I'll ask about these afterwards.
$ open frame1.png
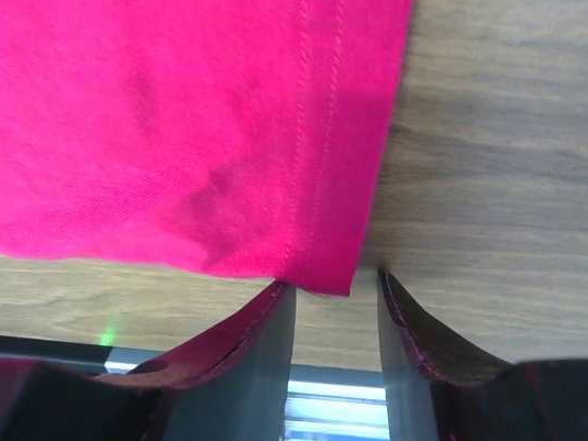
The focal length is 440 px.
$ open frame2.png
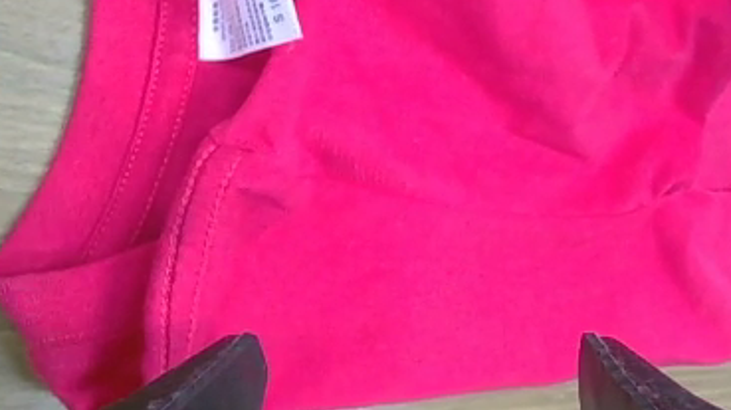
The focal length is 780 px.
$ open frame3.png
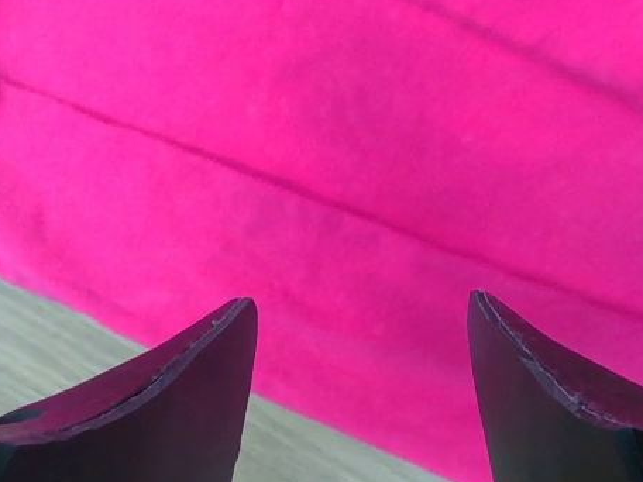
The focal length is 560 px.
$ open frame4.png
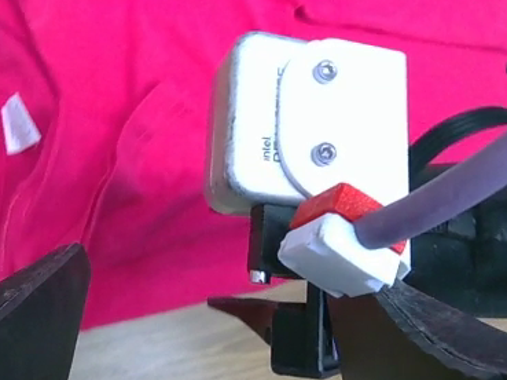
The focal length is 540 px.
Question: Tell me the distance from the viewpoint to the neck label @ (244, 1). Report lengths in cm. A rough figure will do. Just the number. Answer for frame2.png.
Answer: 20

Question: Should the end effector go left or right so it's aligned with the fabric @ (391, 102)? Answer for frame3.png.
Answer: right

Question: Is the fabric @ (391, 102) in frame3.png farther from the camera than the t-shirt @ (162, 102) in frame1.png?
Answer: yep

